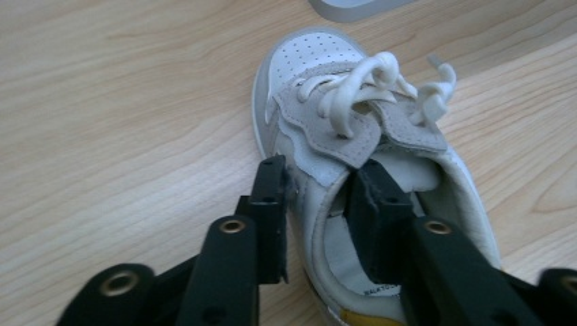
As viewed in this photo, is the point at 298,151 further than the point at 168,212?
No

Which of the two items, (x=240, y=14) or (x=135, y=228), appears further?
(x=240, y=14)

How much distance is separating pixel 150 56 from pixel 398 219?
0.190 meters

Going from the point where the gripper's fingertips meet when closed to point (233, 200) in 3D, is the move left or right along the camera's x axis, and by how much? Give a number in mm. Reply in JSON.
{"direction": "left", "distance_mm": 39}

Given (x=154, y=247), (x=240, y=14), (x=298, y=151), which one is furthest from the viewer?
(x=240, y=14)

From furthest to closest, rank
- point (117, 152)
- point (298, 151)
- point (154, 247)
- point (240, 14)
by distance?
point (240, 14)
point (117, 152)
point (154, 247)
point (298, 151)

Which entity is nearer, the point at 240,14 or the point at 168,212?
the point at 168,212

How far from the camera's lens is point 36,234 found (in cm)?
14.9

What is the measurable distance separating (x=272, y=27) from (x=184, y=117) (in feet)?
0.294

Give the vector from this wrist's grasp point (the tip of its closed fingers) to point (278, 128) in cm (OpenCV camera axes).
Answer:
(-1.4, -2.0, 0.7)

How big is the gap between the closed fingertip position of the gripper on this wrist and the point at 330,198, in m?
0.025

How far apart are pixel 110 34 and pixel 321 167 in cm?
19.7

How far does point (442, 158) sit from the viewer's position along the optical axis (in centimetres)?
8.8

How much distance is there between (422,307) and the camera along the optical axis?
0.064 meters

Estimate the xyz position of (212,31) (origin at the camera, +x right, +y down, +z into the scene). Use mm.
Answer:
(-52, -91, 204)

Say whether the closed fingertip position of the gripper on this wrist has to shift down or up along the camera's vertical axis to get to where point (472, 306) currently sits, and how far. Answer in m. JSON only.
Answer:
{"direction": "down", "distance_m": 0.017}

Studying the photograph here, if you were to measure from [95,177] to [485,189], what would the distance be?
0.212 meters

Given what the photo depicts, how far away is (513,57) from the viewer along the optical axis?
19.2 cm

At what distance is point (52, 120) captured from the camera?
0.580 ft

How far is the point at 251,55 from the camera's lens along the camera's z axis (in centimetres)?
19.5

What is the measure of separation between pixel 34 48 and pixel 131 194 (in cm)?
13.7

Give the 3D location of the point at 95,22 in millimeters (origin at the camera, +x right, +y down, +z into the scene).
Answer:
(-137, -101, 209)

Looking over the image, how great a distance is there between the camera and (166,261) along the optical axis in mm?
144

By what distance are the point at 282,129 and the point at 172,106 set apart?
0.098 metres

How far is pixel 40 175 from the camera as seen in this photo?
16.2 cm

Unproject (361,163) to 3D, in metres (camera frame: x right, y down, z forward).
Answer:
(0.022, 0.000, 0.089)

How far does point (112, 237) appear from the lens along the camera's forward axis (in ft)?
0.488
